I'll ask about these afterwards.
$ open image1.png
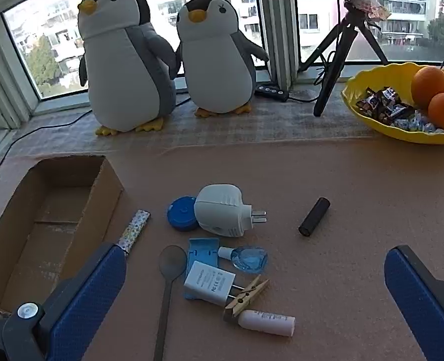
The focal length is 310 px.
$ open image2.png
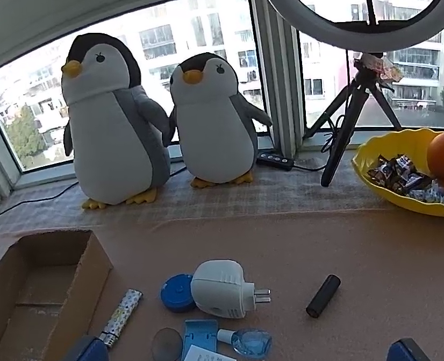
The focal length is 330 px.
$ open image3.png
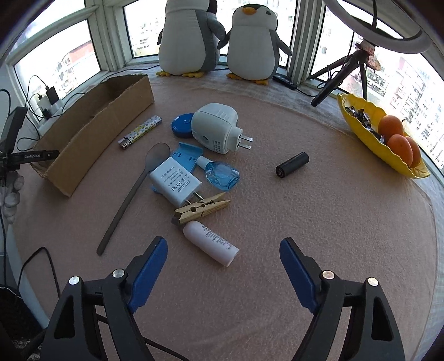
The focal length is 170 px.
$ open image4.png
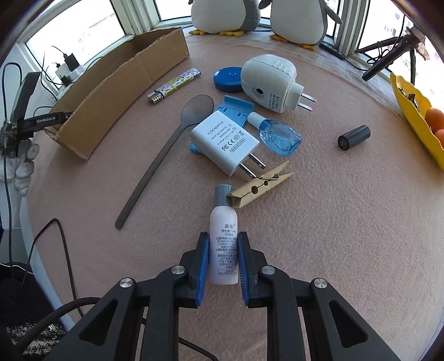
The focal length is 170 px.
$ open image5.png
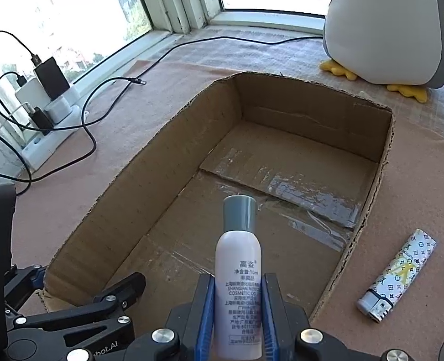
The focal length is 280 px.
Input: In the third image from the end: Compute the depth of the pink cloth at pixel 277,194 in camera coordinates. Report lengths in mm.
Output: The camera is 193 mm from the pink cloth at pixel 277,194.
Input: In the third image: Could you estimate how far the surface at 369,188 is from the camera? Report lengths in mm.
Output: About 198 mm from the camera.
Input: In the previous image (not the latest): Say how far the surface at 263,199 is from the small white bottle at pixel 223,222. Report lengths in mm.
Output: About 42 mm.
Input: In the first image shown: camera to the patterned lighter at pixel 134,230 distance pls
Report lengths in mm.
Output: 395 mm from the camera.
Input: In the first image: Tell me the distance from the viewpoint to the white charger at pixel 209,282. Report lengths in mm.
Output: Looks like 306 mm.
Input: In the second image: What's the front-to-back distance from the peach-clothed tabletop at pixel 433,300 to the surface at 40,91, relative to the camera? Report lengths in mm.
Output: I'd say 343 mm.
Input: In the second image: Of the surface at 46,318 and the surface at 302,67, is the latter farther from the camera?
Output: yes
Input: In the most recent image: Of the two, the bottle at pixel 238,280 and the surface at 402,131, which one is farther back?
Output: That's the surface at 402,131.
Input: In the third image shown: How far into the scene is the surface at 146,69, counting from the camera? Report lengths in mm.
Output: Somewhere near 438 mm.
